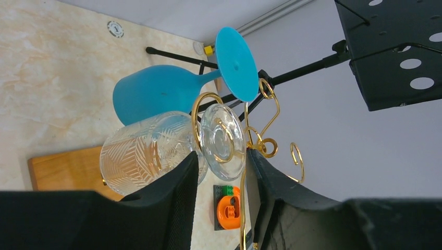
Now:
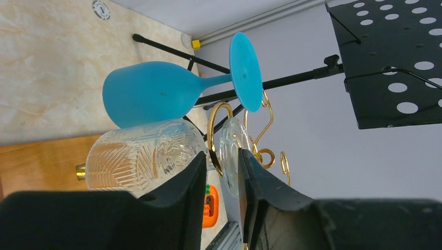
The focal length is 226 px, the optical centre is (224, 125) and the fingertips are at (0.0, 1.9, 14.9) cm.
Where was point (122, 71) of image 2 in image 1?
[128, 78]
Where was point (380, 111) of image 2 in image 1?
[391, 90]
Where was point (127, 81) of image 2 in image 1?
[133, 87]
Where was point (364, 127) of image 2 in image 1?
[375, 108]
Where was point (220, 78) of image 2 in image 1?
[214, 73]
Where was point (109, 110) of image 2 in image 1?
[119, 114]
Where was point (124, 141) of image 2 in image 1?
[127, 138]
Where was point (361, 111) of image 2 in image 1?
[370, 92]
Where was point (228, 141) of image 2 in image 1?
[208, 127]
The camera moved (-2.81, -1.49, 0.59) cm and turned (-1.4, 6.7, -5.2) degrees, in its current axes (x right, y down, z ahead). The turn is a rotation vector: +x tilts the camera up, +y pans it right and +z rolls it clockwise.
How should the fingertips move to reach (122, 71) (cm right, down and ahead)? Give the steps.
Match in image 1: (128, 78)
Lens distortion: small
Corrected for the turn = (128, 78) rotated by (1.4, -6.7, 5.2) degrees = (100, 59)
Shift in x = 100 - 122 = -22 px
Pixels from centre = 100 - 224 = -124 px
Depth = (focal length * move right - pixels from centre * move ahead) / shift = (226 * (-2.81) - (-124) * 0.59) / (-22) = (-635.06 - (-73.16)) / (-22) = -561.9 / (-22) = 25.5 cm
Right of the camera = (x - centre x) * depth / focal length = (122 - 224) * 25.5 / 226 = -11.5 cm
Down from the camera = (y - centre y) * depth / focal length = (71 - 125) * 25.5 / 226 = -6.1 cm
From the fingertips = (right, down, depth) - fingertips = (-11.5, -6.1, 25.5) - (0.0, 1.9, 14.9) = (-11.5, -8.0, 10.6) cm
Between the fingers? no
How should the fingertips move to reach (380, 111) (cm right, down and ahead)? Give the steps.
Match in image 1: (391, 90)
Lens distortion: small
Corrected for the turn = (391, 90) rotated by (1.4, -6.7, 5.2) degrees = (356, 100)
Shift in x = 356 - 380 = -24 px
Pixels from centre = 356 - 224 = 132 px
Depth = (focal length * move right - pixels from centre * move ahead) / shift = (226 * (-2.81) - 132 * 0.59) / (-24) = (-635.06 - 77.88) / (-24) = -712.94 / (-24) = 29.7 cm
Right of the camera ~ 20.7 cm
Down from the camera ~ -1.8 cm
From the fingertips = (right, down, depth) - fingertips = (20.7, -1.8, 29.7) - (0.0, 1.9, 14.9) = (20.7, -3.7, 14.8) cm
Between the fingers? no
